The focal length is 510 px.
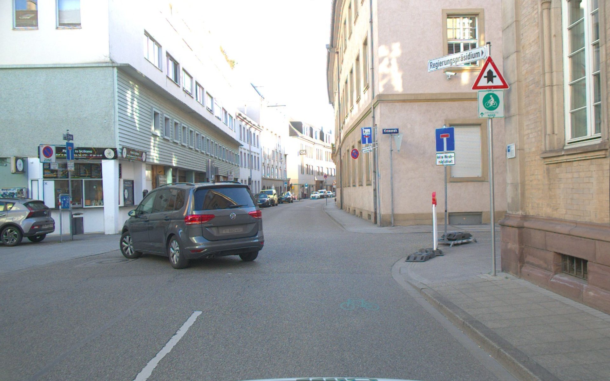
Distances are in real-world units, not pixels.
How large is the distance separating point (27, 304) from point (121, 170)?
15.5m

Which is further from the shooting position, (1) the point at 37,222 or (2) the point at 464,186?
(2) the point at 464,186

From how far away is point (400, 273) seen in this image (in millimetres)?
9369

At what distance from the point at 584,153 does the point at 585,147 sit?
0.11m

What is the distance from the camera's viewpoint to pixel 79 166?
20844mm

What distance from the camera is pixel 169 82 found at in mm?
28649

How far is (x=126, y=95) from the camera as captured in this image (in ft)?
68.6

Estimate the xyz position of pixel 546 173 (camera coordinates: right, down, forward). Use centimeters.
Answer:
(338, -19, 732)

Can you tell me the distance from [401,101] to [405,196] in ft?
11.8

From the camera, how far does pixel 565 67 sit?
23.3 ft

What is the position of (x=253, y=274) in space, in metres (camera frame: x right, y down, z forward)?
(-1.00, 1.47, 9.10)

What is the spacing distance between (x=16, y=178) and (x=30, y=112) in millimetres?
2512

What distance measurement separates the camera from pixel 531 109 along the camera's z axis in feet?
25.5

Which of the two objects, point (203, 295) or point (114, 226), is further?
point (114, 226)

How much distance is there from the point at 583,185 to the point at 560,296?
1.35 m

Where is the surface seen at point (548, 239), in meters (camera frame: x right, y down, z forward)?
(3.34, 0.70, 7.18)

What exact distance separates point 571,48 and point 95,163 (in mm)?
18907

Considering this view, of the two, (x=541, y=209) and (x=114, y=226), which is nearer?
(x=541, y=209)

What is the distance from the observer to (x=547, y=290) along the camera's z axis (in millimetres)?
6843

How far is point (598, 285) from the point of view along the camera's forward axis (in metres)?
5.92

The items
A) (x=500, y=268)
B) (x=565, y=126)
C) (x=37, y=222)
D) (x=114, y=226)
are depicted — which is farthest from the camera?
(x=114, y=226)

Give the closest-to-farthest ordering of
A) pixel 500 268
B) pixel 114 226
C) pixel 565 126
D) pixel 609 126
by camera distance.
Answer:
1. pixel 609 126
2. pixel 565 126
3. pixel 500 268
4. pixel 114 226

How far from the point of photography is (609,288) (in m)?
5.72
